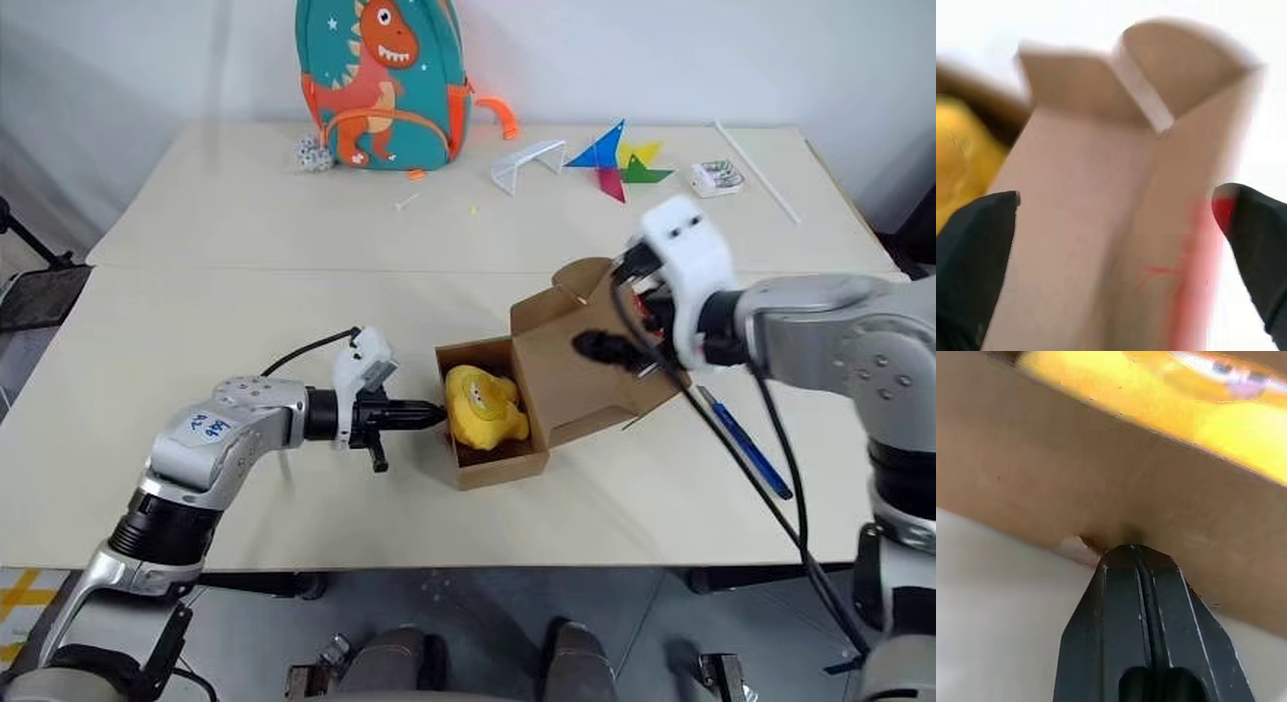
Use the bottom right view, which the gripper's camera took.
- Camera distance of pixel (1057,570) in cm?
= 10.9
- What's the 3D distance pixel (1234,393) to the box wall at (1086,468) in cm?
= 5.4
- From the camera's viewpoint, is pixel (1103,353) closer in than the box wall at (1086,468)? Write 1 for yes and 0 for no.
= 0
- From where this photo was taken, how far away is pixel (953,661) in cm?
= 9.1
